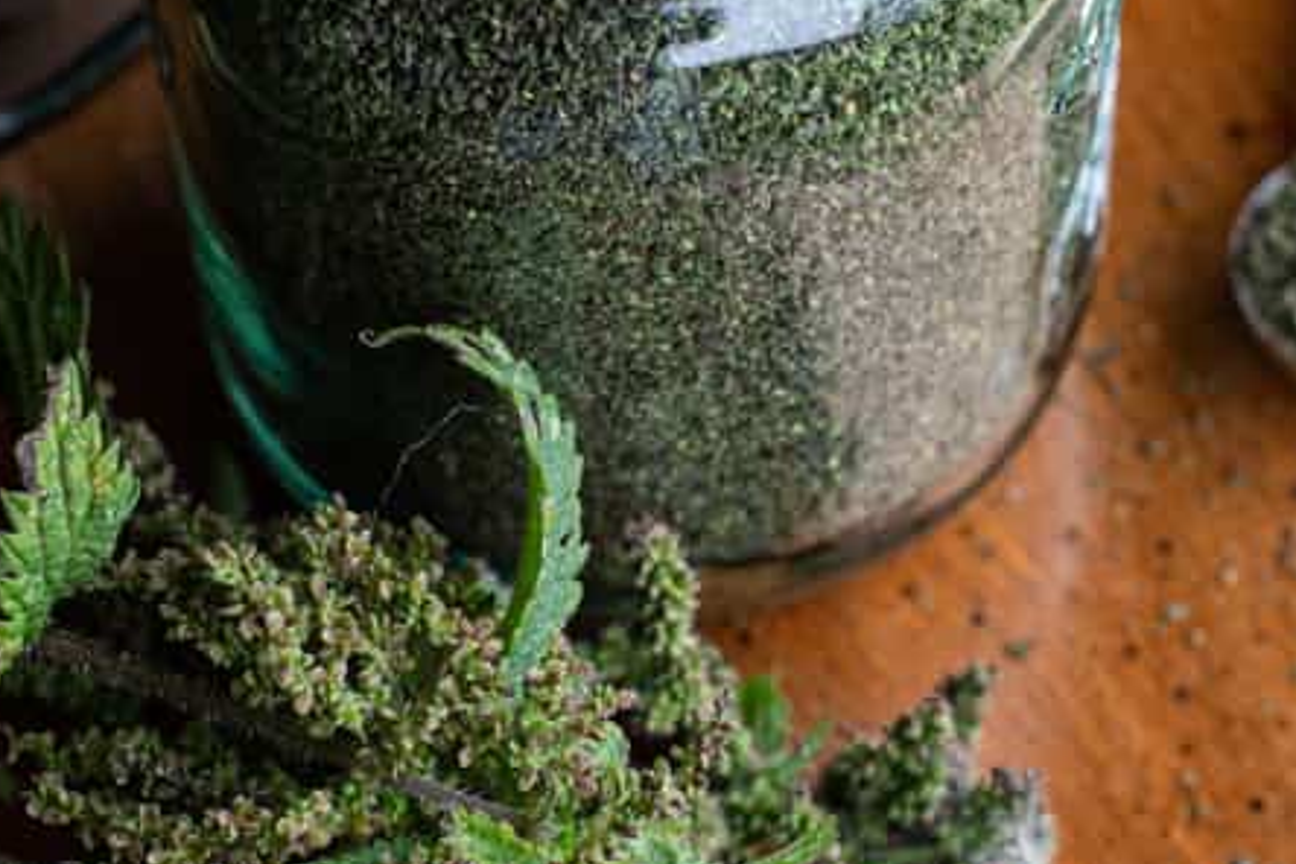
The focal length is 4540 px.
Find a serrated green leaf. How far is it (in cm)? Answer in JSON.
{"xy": [544, 503], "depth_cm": 33.5}
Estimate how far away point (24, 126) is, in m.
0.441
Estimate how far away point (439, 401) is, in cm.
37.8
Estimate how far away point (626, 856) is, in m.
0.345
